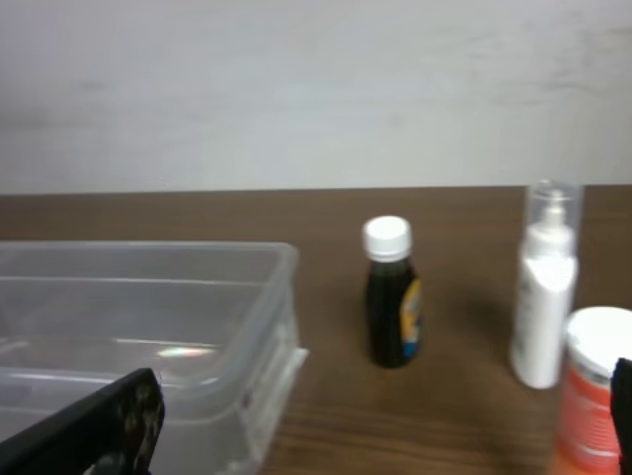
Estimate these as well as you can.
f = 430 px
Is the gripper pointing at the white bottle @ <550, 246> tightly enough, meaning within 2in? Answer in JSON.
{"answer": false}
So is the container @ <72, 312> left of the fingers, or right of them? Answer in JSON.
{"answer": "left"}
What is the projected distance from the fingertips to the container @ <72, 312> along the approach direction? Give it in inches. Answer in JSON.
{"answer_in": 9.3}
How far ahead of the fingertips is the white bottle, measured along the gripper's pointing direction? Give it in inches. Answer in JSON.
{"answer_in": 6.3}
